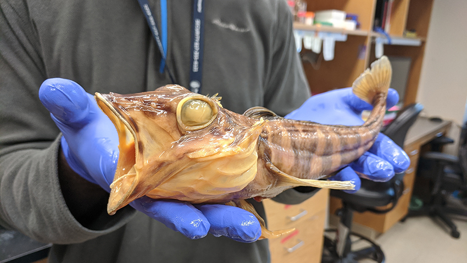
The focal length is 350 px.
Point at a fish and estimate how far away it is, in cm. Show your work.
Location: (231, 146)
Endpoints: (118, 157), (376, 137)
Apparent size = √((376 − 118)² + (157 − 137)²) = 259 px
Real size ≈ 21.6 cm
Depth = focal length × real size ÷ apparent size = 350 × 21.6 ÷ 259 = 29.2 cm
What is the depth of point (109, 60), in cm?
42.8
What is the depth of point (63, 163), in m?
0.368
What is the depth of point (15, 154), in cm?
37.6
